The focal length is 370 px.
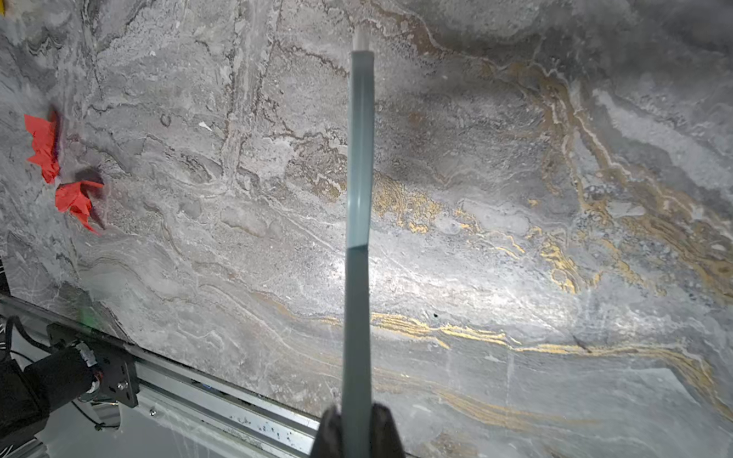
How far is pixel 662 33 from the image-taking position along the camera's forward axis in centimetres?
17.0

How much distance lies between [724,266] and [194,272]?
15.26 inches

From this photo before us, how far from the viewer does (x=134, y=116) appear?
1.143 feet

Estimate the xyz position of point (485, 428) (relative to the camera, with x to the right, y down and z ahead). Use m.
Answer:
(0.081, 0.128, 0.259)

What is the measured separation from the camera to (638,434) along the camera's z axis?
0.216 meters

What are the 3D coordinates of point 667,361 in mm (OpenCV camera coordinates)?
(158, 65, 201)

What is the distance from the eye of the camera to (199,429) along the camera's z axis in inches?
16.35

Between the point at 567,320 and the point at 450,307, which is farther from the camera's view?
the point at 450,307

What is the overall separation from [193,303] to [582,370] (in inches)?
13.38

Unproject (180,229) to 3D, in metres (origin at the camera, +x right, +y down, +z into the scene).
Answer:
(-0.183, 0.000, 0.357)

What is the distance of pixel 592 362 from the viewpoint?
8.60 inches

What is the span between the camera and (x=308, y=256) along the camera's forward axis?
29.3 cm

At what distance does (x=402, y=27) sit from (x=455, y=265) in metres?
0.141

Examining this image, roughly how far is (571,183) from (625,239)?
0.124ft

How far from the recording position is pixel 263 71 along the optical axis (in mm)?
270

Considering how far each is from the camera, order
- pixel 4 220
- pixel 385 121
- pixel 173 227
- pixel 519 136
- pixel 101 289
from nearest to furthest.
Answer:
1. pixel 519 136
2. pixel 385 121
3. pixel 173 227
4. pixel 101 289
5. pixel 4 220

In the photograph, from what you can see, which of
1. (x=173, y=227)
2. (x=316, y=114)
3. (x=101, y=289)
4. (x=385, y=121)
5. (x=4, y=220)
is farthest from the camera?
(x=4, y=220)

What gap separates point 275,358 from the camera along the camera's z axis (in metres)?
0.339

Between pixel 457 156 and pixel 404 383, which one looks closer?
pixel 457 156

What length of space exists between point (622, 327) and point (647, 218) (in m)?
0.058

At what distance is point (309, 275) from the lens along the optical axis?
297mm

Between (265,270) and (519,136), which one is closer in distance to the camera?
(519,136)

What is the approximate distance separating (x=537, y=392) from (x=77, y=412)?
67.5cm
